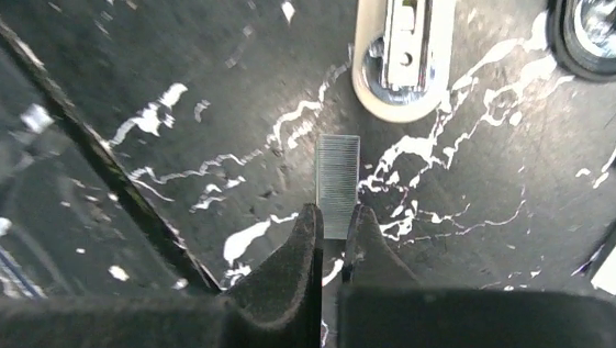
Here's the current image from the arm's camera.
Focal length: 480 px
How far does the point at (507, 271) lie from the point of view of this shot? Roughly is fine. Answer: About 19 cm from the camera.
How much distance separates the camera from the point at (44, 143)? Roughly is fine. Answer: Its depth is about 22 cm.
Has the point at (110, 237) got more than 15 cm of space between it and the camera? Answer: Yes
Along the viewing direction, how far away is the point at (454, 157)? Roughly is fine. Answer: Depth: 19 cm.
Please tell me the depth of the point at (177, 201) as seen from the camera. Roughly is fine. Answer: It's roughly 21 cm from the lens.
Give me the depth of the point at (320, 285). Roughly is fine. Answer: The point at (320, 285) sits about 9 cm away.
Report the depth value at the point at (28, 100). Roughly is fine. Answer: The camera is 22 cm from the point at (28, 100).
What distance separates the point at (320, 285) from the point at (507, 271)? Roughly is fine. Answer: Estimated: 14 cm.
